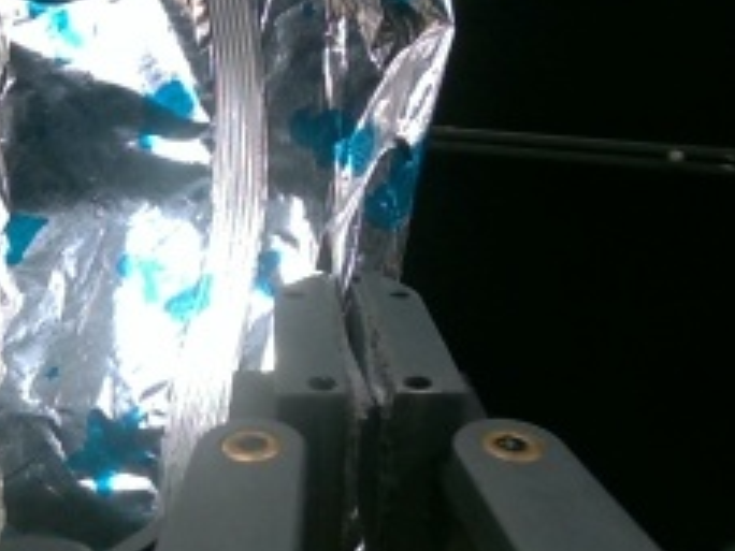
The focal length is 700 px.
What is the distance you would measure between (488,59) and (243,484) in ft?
3.962

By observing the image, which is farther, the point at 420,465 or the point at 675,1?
the point at 675,1

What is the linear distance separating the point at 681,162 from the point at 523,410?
0.463m

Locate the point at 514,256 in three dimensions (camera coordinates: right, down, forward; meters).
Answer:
(0.239, -0.032, 1.207)

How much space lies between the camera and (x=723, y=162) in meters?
1.078

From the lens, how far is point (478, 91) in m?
1.208

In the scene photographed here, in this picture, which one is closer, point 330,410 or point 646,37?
point 330,410

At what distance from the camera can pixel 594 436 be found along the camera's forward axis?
118.9 cm

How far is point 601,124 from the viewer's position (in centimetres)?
114.8

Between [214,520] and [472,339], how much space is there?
3.984 feet

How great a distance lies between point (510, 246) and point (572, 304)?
0.441ft

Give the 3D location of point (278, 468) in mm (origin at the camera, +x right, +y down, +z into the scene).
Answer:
(-9, 19, 68)

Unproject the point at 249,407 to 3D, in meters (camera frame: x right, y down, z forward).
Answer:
(-0.014, 0.016, 0.083)

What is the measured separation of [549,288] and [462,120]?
31.7cm

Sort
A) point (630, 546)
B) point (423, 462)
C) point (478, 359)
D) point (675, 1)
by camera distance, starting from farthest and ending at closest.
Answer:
1. point (478, 359)
2. point (675, 1)
3. point (423, 462)
4. point (630, 546)

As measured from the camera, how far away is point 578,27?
1133 millimetres

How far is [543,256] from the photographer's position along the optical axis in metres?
1.188

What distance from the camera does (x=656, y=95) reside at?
43.73 inches

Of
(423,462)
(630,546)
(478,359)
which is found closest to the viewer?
(630,546)

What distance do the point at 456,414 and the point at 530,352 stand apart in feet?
3.828

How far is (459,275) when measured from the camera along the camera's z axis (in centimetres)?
124.7

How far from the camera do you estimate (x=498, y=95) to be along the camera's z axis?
1.197 m
